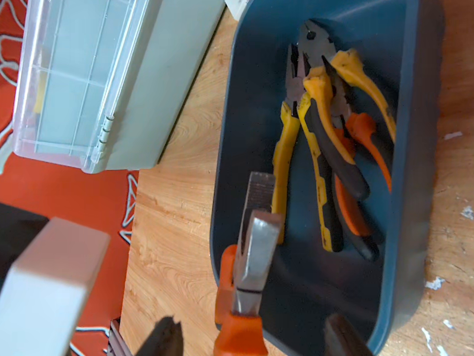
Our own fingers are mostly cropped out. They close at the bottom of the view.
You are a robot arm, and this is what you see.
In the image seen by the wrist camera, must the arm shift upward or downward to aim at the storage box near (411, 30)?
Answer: up
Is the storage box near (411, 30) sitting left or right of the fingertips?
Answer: right
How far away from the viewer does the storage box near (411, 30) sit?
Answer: 150 mm
